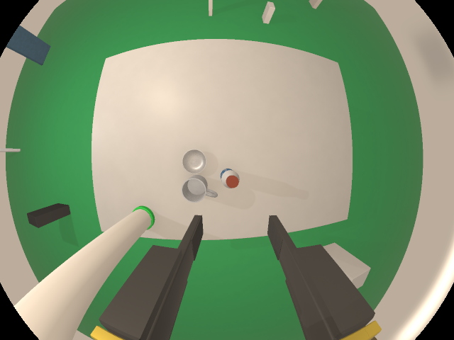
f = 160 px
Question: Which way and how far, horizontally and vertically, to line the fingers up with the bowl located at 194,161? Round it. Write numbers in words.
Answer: Thirteen centimetres left, then one centimetre up.

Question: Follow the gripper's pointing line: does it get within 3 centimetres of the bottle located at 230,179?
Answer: Yes.

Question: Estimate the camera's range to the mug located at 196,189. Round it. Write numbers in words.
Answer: Fifty-one centimetres.

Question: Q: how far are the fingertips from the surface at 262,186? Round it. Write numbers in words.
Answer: Forty-three centimetres.

